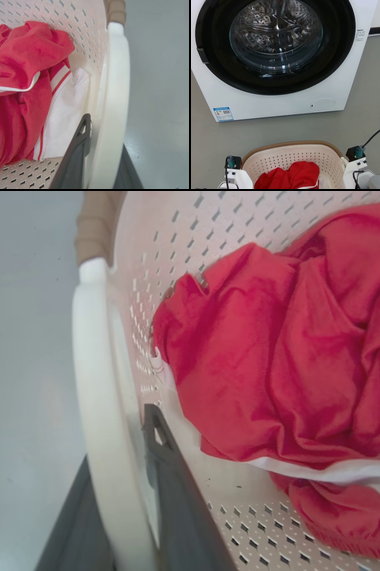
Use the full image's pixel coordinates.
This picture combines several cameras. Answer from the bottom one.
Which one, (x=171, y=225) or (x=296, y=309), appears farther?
(x=296, y=309)

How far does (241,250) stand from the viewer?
182 millimetres

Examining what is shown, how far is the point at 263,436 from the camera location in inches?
7.56

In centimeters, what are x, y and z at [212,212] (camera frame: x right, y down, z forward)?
(1.2, -8.8, 13.7)

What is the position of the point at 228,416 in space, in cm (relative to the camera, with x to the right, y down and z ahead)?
(2.6, 2.5, 19.2)

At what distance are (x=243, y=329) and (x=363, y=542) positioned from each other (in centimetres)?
14.1

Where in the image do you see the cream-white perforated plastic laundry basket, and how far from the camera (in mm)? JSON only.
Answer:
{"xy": [170, 239], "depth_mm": 135}

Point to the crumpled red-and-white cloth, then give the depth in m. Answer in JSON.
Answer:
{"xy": [303, 348], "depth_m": 0.180}

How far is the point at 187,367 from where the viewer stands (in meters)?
0.20

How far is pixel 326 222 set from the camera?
0.589 ft

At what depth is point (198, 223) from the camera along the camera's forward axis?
0.14 meters

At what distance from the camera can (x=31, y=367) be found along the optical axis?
21.5 cm

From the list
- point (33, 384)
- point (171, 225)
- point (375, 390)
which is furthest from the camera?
point (33, 384)

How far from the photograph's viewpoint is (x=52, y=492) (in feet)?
0.66

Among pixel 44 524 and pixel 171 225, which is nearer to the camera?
pixel 171 225

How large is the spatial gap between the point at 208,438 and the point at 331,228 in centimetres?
15.9

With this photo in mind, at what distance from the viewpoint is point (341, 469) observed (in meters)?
0.16

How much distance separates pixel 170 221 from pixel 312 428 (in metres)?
0.15
